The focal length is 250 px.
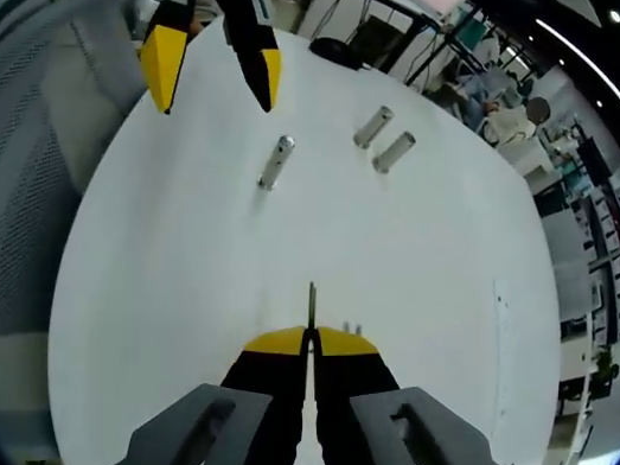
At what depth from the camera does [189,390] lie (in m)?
0.146

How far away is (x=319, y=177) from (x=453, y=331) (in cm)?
25.8

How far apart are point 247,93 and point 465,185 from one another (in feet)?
1.366

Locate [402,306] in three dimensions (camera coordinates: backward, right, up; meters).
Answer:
(-0.251, 0.100, -0.081)

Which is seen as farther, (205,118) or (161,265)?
(205,118)

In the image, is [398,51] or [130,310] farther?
[398,51]

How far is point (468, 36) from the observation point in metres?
0.995

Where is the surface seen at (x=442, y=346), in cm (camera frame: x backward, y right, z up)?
(-25.4, 16.2, -14.2)

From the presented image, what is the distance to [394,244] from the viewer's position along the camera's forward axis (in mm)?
278

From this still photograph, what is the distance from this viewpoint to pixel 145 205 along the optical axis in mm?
183

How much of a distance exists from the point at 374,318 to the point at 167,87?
0.814 feet

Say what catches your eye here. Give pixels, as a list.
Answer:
- cotter pin [313,300]

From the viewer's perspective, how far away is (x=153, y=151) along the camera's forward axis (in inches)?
7.97

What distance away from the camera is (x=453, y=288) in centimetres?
29.6

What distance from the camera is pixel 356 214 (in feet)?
0.893

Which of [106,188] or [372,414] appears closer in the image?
[372,414]

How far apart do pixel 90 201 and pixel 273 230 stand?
0.177m

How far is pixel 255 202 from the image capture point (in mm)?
228
